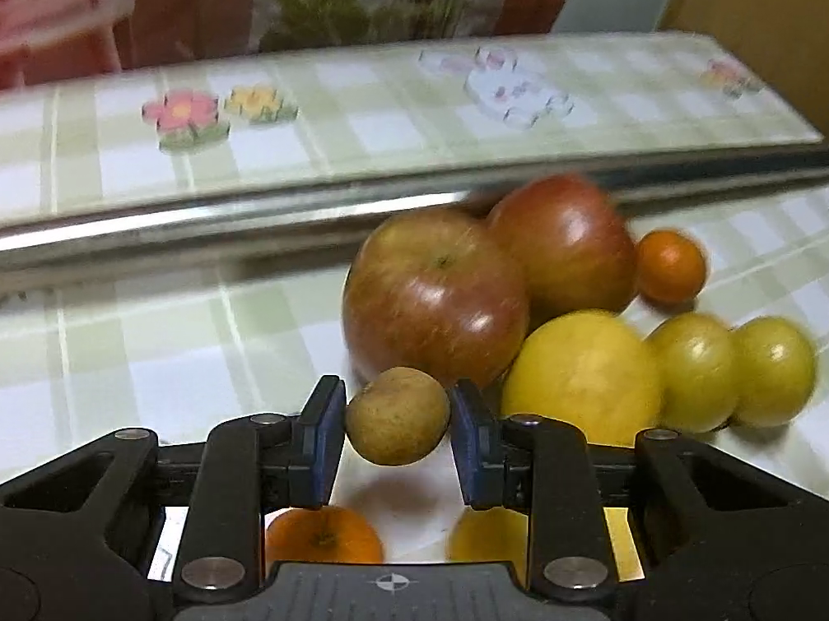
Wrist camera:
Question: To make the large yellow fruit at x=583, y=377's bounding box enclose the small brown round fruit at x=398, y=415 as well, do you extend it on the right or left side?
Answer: left

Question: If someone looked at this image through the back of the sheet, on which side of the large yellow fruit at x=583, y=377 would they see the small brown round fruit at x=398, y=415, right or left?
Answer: right

